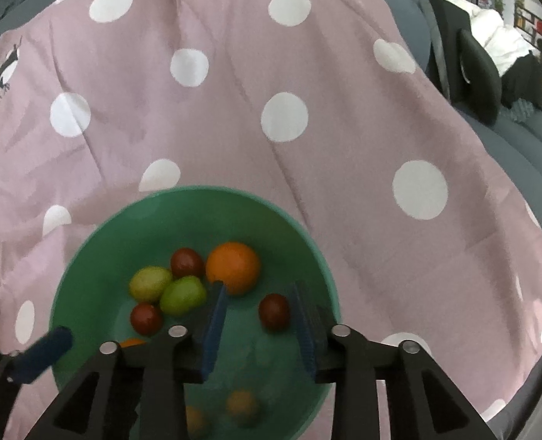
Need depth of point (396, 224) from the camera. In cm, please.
23.6
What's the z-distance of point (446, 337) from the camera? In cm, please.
16.9
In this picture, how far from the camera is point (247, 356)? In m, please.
0.169
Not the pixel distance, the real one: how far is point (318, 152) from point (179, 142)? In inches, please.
7.9
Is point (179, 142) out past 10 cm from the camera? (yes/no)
yes
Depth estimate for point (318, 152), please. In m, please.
0.279
